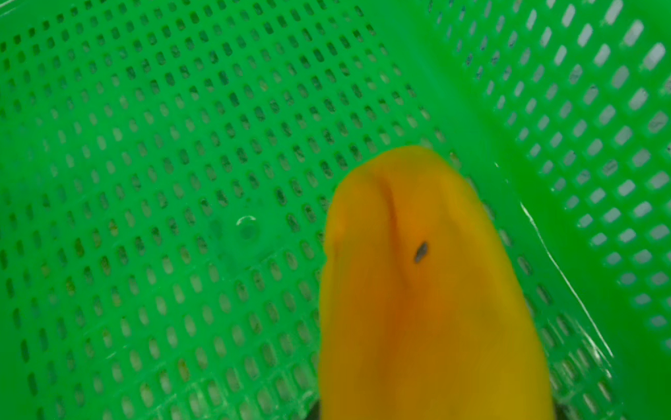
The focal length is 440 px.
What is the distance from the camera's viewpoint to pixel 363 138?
0.18m

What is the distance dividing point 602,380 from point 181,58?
0.681 ft

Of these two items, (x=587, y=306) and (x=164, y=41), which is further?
(x=164, y=41)

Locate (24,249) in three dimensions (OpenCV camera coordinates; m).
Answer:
(-0.114, 0.012, 0.199)

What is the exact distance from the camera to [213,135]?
0.20 meters

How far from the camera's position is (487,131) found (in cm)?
16.6

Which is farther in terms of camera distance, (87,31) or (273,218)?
(87,31)

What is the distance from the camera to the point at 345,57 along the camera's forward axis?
19.3 cm

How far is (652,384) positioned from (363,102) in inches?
5.60

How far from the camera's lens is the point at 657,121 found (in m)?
0.10

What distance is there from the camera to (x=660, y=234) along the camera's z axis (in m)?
0.11

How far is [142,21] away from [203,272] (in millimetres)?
119

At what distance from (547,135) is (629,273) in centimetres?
4.9

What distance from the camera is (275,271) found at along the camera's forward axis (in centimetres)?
17.5

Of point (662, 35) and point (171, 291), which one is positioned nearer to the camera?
point (662, 35)

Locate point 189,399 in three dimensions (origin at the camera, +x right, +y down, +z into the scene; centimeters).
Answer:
(-4.6, 5.9, 17.0)

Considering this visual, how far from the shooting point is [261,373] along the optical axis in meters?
0.17

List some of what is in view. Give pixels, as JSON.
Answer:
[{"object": "yellow-orange fruit", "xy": [434, 304]}]
